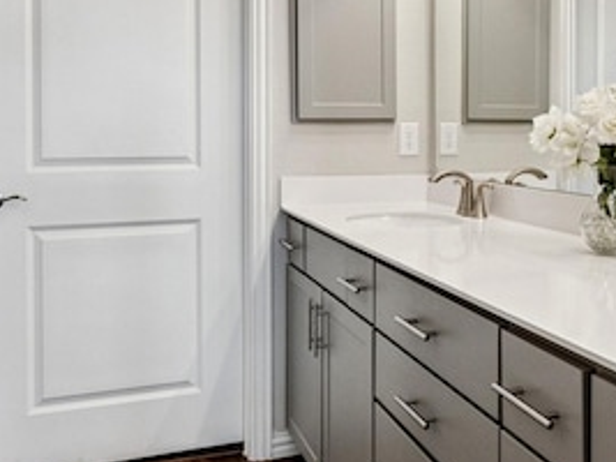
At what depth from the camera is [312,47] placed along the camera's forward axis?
2471 mm

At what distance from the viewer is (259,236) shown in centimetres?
255

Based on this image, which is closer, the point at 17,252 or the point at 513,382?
the point at 513,382

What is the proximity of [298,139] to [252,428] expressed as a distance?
3.18 feet

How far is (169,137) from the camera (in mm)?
2507

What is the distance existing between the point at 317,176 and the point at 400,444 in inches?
47.3

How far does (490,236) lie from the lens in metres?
1.89

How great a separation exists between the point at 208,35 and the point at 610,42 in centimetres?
133

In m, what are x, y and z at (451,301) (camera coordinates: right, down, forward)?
(0.25, 0.12, 1.29)

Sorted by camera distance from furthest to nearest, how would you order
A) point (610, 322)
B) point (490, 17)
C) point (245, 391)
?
1. point (245, 391)
2. point (490, 17)
3. point (610, 322)

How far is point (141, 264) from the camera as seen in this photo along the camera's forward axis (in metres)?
2.55

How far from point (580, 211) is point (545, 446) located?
3.18 ft

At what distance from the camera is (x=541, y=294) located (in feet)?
3.95

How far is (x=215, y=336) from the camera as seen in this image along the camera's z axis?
103 inches

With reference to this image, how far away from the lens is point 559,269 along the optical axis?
4.70 ft

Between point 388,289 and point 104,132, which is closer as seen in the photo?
point 388,289

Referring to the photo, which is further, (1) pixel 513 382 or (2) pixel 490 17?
(2) pixel 490 17

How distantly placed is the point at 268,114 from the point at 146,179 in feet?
1.46

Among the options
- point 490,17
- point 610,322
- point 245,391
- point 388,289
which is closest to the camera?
point 610,322

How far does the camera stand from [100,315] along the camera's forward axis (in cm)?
254

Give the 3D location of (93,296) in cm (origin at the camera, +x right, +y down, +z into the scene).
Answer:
(-67, 20, 252)

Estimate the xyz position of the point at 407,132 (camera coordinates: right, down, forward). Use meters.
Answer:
(0.36, -0.35, 2.63)

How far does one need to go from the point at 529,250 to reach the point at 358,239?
41 centimetres
